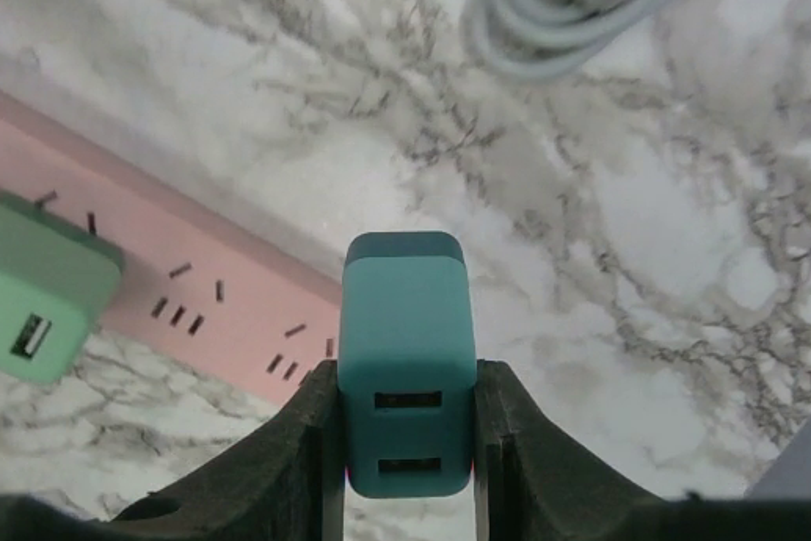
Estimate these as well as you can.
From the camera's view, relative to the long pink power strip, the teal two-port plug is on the right.
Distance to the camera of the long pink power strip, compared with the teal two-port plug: farther.
